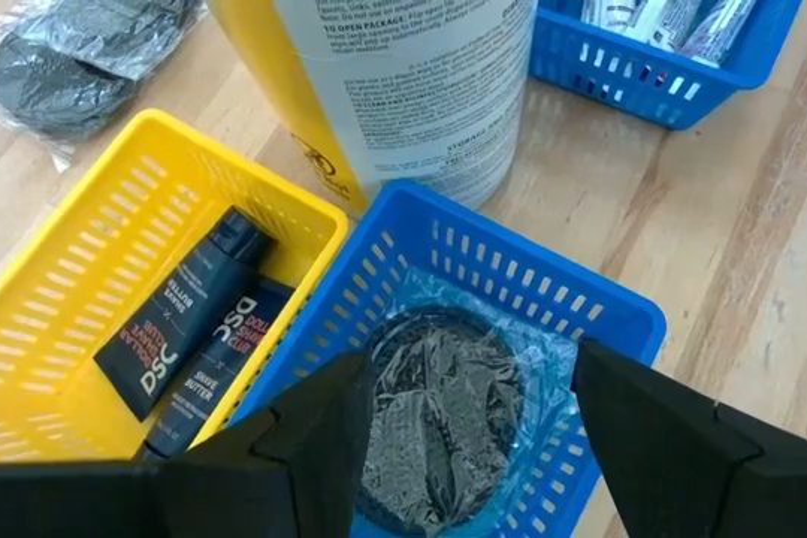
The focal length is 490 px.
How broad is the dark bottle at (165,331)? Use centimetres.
3 cm
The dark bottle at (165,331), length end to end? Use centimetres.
Best guess, 10 cm.
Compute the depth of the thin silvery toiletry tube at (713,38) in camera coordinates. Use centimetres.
Looks like 23 cm.
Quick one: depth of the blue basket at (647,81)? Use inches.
Depth: 8 in.
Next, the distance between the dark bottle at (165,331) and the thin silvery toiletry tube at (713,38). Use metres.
Around 0.29 m, point to point.
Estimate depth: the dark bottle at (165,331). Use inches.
Estimated at 9 in.
